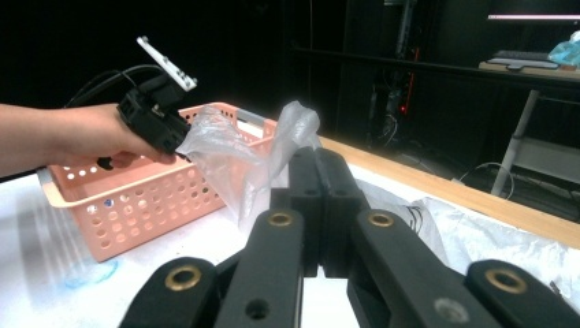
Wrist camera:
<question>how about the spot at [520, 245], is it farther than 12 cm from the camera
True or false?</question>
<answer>true</answer>
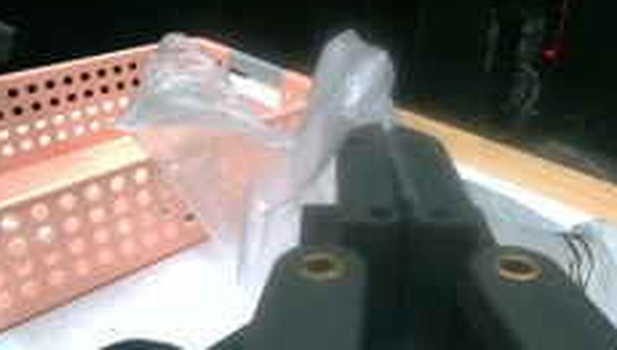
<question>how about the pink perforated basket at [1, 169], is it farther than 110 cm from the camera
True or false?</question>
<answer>false</answer>
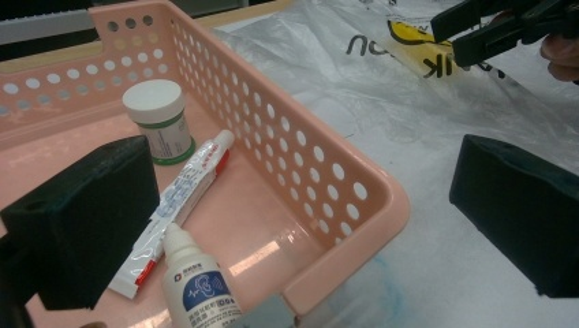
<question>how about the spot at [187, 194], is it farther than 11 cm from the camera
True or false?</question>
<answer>true</answer>
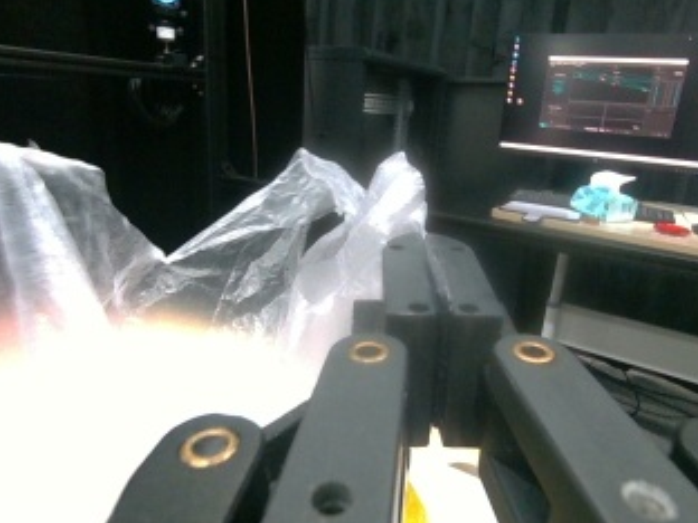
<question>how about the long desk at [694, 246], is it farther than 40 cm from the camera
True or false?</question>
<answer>true</answer>
